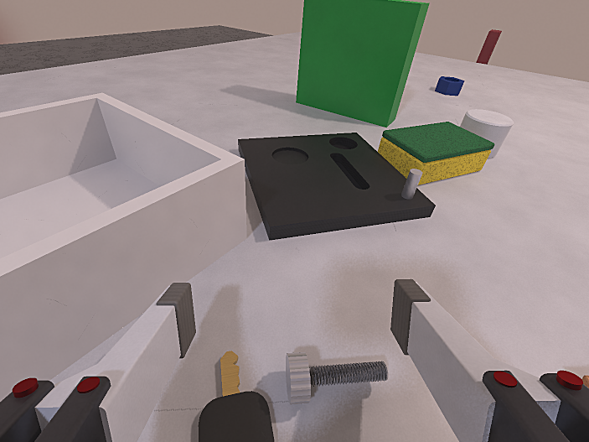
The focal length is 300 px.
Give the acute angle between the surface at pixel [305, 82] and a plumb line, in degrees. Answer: Approximately 0 deg.
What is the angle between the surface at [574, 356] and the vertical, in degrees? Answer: Approximately 90 deg.
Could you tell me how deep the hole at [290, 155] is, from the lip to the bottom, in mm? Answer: Approximately 3 mm.
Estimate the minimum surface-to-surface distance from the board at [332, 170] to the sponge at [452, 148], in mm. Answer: Approximately 5 mm.
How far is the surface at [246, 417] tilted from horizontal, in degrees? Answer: Approximately 0 deg.
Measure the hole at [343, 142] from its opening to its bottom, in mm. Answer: Approximately 9 mm.
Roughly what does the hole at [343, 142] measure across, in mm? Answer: Approximately 29 mm.
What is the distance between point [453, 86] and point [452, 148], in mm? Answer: Approximately 311 mm.
